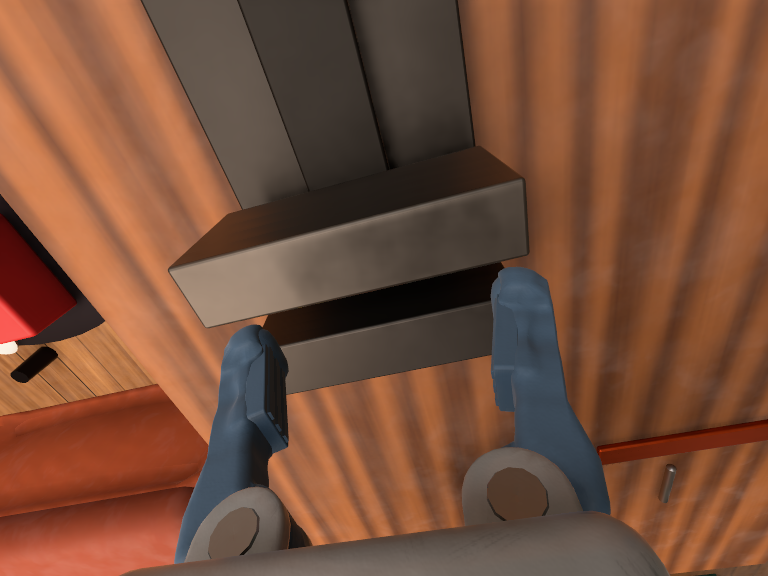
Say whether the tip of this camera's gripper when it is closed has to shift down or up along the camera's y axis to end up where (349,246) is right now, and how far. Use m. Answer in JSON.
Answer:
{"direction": "up", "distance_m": 0.029}

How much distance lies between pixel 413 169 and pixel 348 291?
77mm

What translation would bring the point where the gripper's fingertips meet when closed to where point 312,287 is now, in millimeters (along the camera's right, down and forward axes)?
(-32, -12, 38)

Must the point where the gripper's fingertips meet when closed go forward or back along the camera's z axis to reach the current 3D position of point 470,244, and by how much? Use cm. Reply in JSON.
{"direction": "forward", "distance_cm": 2.8}

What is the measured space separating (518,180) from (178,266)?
14.7 cm

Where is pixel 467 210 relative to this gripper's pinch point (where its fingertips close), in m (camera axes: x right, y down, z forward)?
(0.034, -0.043, 0.020)

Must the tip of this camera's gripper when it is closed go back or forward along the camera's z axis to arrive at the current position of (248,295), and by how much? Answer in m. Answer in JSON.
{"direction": "forward", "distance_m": 0.040}

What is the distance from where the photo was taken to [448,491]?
1.484 feet

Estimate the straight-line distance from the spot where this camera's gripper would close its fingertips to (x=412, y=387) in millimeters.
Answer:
251

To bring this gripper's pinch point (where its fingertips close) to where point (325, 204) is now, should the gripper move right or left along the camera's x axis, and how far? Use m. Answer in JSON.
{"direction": "left", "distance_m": 0.029}

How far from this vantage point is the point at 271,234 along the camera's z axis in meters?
0.158

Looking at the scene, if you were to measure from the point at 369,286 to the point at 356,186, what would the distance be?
6.2 cm

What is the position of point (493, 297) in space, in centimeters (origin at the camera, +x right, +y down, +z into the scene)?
(3.3, 0.3, 10.8)

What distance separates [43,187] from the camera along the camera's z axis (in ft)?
0.824

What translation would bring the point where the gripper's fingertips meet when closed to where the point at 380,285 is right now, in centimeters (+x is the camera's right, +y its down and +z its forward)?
(-0.1, -1.3, 3.8)

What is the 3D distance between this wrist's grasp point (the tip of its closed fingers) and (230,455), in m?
0.060

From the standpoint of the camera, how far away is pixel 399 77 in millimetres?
202

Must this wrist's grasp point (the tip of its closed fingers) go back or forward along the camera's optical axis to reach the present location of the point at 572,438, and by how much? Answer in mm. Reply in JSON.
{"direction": "back", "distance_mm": 58}

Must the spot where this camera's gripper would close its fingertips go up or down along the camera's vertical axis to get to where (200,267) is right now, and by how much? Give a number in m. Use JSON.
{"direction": "up", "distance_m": 0.021}

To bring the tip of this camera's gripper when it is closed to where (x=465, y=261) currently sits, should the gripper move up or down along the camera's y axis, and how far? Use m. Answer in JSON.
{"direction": "up", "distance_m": 0.023}
